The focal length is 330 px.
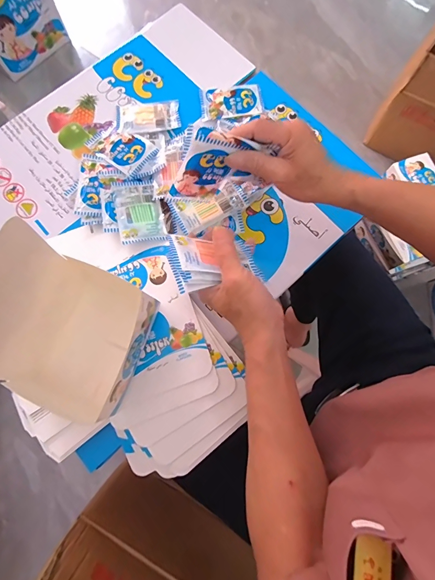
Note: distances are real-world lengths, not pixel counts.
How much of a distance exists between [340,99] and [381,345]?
41.25 inches

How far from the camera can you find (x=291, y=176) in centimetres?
34.1

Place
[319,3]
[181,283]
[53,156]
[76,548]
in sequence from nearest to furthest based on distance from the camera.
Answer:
[181,283] → [76,548] → [53,156] → [319,3]

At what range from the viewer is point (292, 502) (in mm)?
318

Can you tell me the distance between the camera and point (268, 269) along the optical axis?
0.481 m

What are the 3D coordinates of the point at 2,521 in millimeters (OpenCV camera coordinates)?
(-584, 621, 933)

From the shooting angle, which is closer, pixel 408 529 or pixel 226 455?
pixel 408 529

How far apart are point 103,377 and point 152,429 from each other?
86mm

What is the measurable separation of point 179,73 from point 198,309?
15.98 inches

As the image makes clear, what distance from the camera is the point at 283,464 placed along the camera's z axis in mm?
330

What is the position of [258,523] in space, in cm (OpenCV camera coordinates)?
(3.8, 21.8, 32.8)

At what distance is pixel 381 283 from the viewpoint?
23.37 inches

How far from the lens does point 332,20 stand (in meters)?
1.272

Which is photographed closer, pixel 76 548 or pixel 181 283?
pixel 181 283

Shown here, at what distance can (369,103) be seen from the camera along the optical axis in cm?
119.1

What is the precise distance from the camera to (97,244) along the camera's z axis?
1.520 ft

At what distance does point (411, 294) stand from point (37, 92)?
1582mm

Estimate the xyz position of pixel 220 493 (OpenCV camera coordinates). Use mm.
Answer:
(3, 304, 521)

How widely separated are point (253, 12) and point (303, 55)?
298 millimetres

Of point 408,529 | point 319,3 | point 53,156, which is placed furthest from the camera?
point 319,3

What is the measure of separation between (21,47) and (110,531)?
4.810 ft

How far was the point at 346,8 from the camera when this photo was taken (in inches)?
50.49

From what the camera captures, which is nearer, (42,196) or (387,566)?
(387,566)
